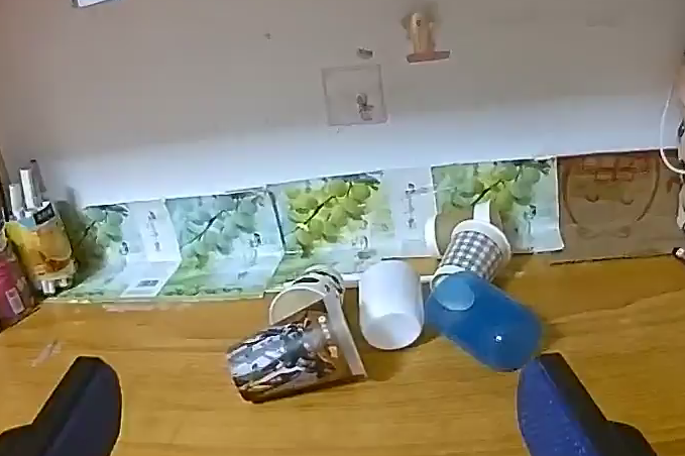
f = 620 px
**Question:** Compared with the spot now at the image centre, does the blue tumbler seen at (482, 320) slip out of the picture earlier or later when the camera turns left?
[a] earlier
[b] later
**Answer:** [a] earlier

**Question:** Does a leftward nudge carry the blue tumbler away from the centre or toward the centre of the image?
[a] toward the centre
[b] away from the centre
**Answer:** [a] toward the centre

